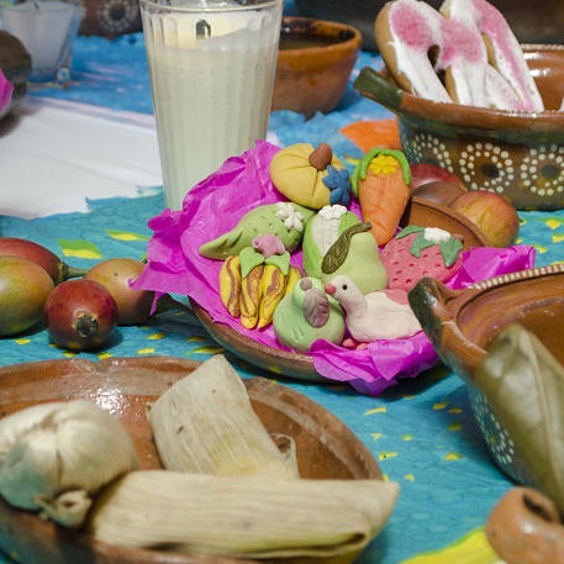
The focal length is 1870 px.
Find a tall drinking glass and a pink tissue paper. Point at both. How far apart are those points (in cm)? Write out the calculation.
Tall drinking glass: pixel (207, 73), depth ≈ 125.5 cm
Pink tissue paper: pixel (204, 274), depth ≈ 111.8 cm
Offset across the image ≈ 13.1 cm
Depth offset = 125.5 − 111.8 = 13.7 cm
Straight-line distance = √(offset across the image² + depth offset²) = √(13.1² + 13.7²) = 19.0 cm
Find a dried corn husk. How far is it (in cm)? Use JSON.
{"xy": [242, 514], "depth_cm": 81.4}
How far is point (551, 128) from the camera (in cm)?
128.8
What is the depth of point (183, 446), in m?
0.888
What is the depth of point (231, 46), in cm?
125.3
